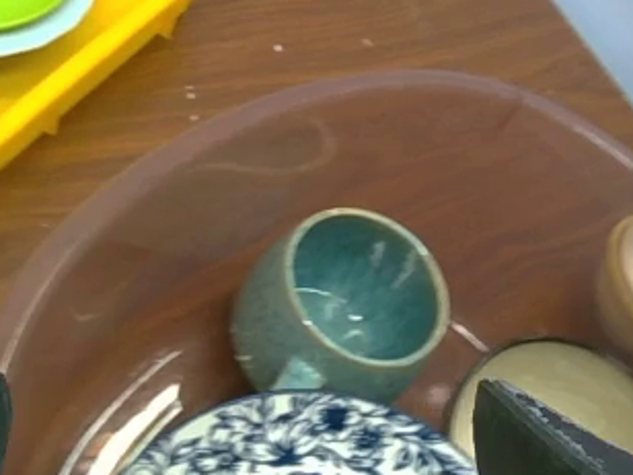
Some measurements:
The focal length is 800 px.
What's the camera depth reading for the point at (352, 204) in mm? 440
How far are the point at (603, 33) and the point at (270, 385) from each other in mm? 618
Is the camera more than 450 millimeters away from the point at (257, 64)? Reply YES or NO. YES
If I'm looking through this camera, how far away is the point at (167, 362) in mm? 431
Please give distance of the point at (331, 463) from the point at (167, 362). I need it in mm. 118
